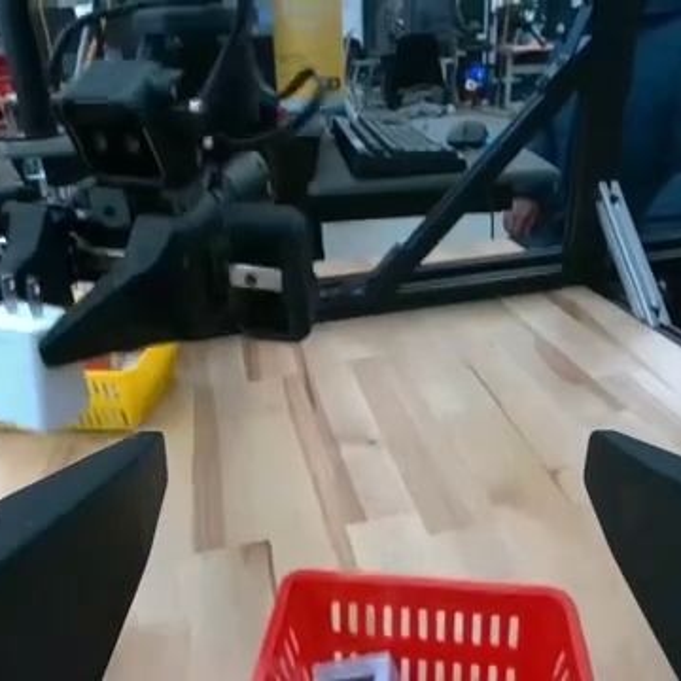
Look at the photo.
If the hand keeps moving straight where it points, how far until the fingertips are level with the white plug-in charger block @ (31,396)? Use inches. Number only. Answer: 4.7
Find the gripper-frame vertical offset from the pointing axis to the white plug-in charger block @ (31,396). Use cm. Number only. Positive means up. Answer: -4.4
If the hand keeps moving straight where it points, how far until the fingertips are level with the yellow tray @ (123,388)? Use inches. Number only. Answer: 11.7
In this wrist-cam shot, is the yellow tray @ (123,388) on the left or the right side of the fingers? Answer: left
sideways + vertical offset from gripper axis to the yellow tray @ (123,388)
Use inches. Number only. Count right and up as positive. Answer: [-6.0, -4.7]
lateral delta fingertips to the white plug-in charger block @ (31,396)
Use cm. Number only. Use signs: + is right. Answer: -12.5
